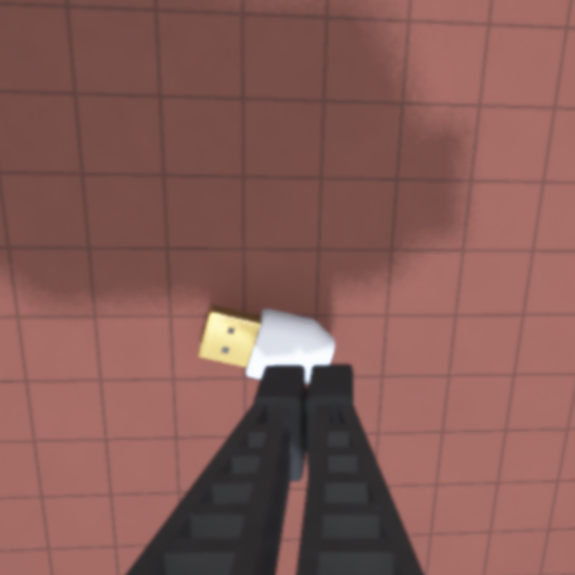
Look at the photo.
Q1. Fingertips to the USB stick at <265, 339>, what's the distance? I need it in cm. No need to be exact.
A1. 3 centimetres

